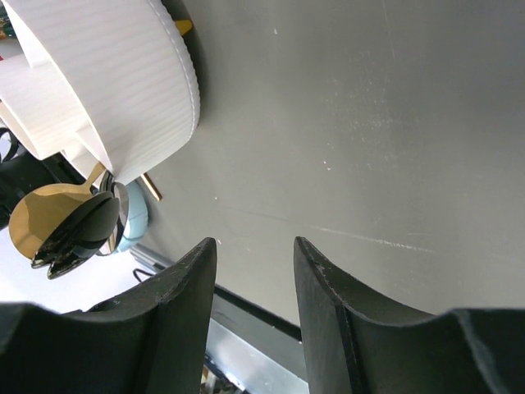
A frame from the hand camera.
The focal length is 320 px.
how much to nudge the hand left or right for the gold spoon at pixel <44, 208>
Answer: left by 4.0 in
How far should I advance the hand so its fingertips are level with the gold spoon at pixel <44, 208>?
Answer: ~0.6 in
